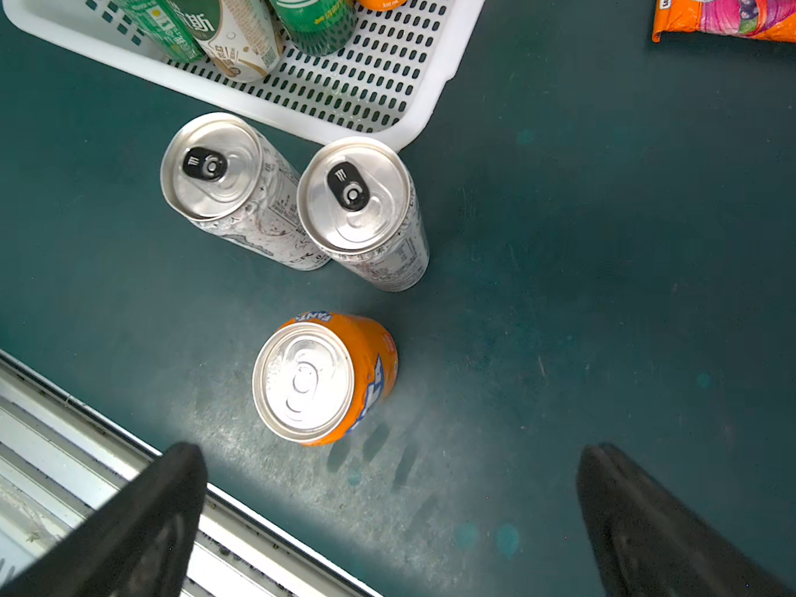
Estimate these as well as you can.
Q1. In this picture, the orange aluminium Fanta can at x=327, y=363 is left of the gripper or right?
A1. left

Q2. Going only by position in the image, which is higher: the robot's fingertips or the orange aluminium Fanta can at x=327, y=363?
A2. the orange aluminium Fanta can at x=327, y=363

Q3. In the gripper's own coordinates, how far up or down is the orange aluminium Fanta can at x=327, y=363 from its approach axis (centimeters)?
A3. down 5.2 centimetres

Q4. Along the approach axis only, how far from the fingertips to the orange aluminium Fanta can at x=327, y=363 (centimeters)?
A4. around 9.1 centimetres

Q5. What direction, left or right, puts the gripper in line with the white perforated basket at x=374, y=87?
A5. left

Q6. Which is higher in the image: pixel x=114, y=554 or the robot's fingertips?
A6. the robot's fingertips

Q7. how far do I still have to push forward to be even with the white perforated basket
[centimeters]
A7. around 32.0 centimetres

